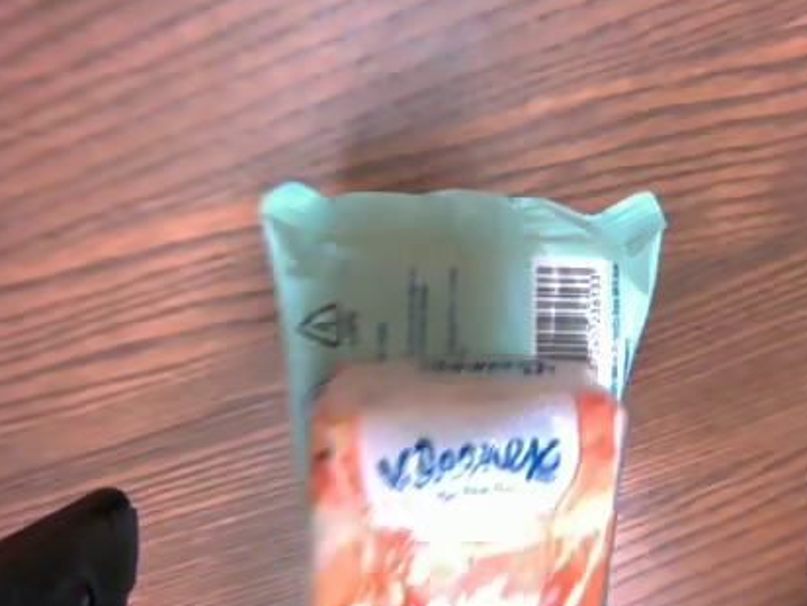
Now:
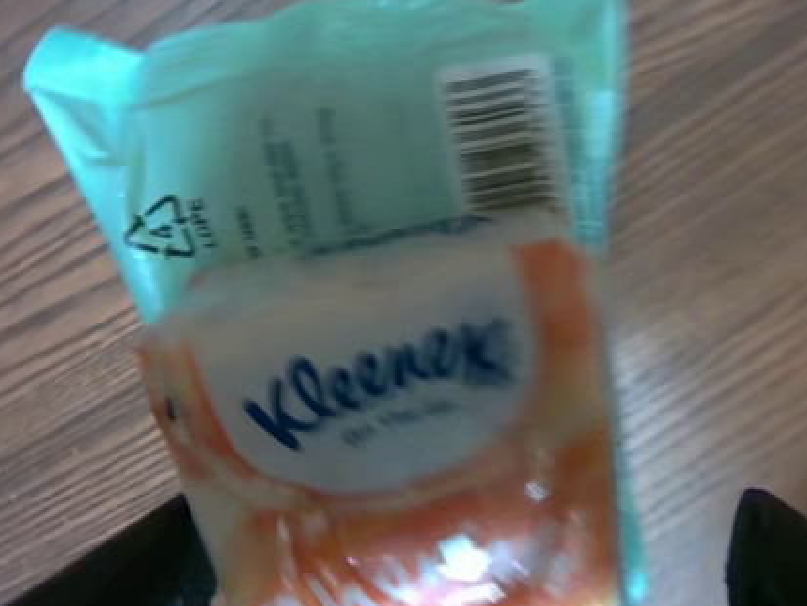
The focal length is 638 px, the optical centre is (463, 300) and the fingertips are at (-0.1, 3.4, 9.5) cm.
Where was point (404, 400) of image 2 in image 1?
[485, 481]
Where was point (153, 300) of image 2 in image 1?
[302, 372]
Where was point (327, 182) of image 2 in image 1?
[445, 317]
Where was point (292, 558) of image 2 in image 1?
[375, 577]
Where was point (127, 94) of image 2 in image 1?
[320, 229]
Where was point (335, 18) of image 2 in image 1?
[468, 206]
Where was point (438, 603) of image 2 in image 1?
out of view
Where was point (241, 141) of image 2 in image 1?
[393, 278]
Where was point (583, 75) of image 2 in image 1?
[630, 279]
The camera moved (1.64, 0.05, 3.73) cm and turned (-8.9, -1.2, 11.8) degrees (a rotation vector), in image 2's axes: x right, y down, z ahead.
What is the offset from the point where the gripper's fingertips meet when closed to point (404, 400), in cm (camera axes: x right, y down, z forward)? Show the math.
Same point in image 1: (485, 481)
Lens distortion: small
With the camera's turn undone = (485, 481) rotated by (8.9, 1.2, -11.8) degrees = (523, 369)
Shift in x = 523 − 404 = 119 px
Pixels from centre = 523 − 463 = 60 px
Depth = (focal length × move right − pixels from centre × move ahead) / shift = (638 × 1.64 − 60 × 3.73) / 119 = (1046.32 − 223.8) / 119 = 822.52 / 119 = 6.9 cm
Right of the camera = (x − centre x) × depth / focal length = (404 − 463) × 6.9 / 638 = -0.6 cm
Down from the camera = (y − centre y) × depth / focal length = (400 − 300) × 6.9 / 638 = 1.1 cm
From the fingertips = (right, down, depth) − fingertips = (-0.6, 1.1, 6.9) − (-0.1, 3.4, 9.5) = (-0.5, -2.3, -2.6) cm
Between the fingers? no
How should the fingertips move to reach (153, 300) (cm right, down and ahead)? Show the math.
Same point in image 1: (302, 372)
Lens distortion: small
With the camera's turn undone = (302, 372) rotated by (8.9, 1.2, -11.8) degrees = (325, 303)
Shift in x = 325 − 153 = 172 px
Pixels from centre = 325 − 463 = -138 px
Depth = (focal length × move right − pixels from centre × move ahead) / shift = (638 × 1.64 − (-138) × 3.73) / 172 = (1046.32 − (-514.74)) / 172 = 1561.06 / 172 = 9.1 cm
Right of the camera = (x − centre x) × depth / focal length = (153 − 463) × 9.1 / 638 = -4.4 cm
Down from the camera = (y − centre y) × depth / focal length = (300 − 300) × 9.1 / 638 = 0.0 cm
From the fingertips = (right, down, depth) − fingertips = (-4.4, 0.0, 9.1) − (-0.1, 3.4, 9.5) = (-4.3, -3.4, -0.4) cm
Between the fingers? no
